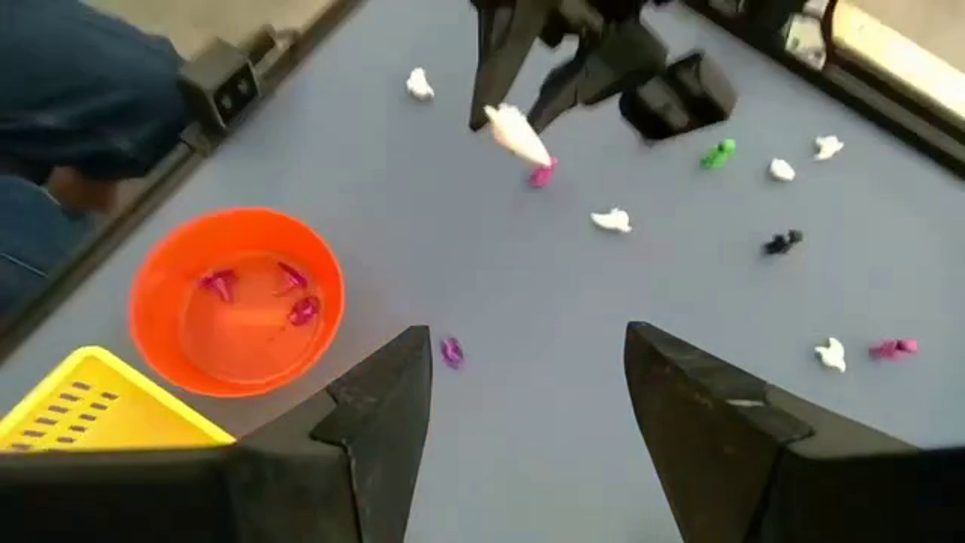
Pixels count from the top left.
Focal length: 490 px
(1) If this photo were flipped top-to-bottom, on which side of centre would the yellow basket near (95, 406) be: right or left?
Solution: left
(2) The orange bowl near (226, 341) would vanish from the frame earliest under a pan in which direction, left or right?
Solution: right
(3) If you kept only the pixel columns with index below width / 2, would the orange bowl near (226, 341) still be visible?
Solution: yes
